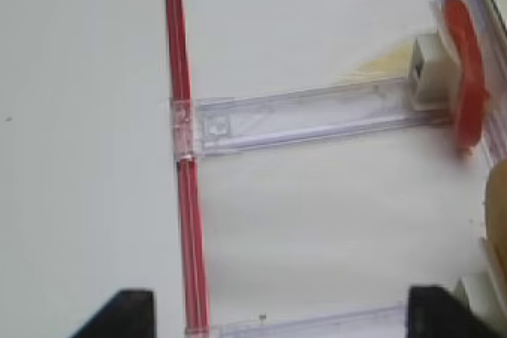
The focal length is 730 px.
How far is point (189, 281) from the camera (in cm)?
35.9
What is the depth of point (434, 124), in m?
0.401
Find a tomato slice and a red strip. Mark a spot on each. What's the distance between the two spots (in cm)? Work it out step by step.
Tomato slice: at (473, 93), depth ~ 34.9 cm
Red strip: at (190, 216), depth ~ 38.0 cm
Gap across the image ~ 15.1 cm
Depth gap = 38.0 - 34.9 = 3.1 cm
Distance = sqrt(gap across the image**2 + depth gap**2) = sqrt(15.1**2 + 3.1**2) = 15.4 cm
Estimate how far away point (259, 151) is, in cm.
39.9
